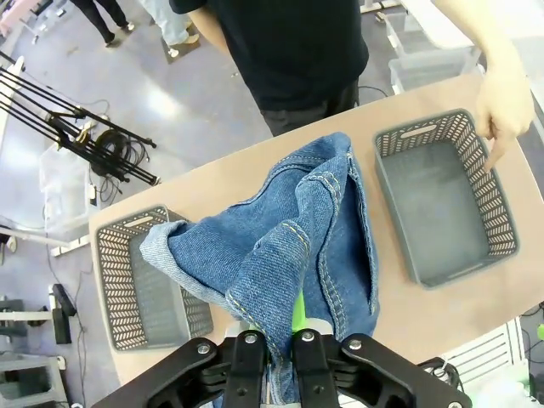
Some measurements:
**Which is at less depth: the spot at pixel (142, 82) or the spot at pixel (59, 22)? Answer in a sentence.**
I'd say the spot at pixel (142, 82).

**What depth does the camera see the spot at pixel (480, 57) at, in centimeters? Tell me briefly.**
Around 148 centimetres.

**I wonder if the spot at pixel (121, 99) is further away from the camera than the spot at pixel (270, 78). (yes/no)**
Yes

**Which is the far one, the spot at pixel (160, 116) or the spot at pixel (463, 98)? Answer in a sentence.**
The farther one is the spot at pixel (160, 116).

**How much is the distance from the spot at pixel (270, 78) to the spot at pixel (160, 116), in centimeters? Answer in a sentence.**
It comes to 152 centimetres.

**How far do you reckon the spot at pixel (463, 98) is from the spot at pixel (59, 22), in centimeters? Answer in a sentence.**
It comes to 465 centimetres.

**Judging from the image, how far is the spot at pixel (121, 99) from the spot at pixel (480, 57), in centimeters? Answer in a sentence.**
It's about 261 centimetres.

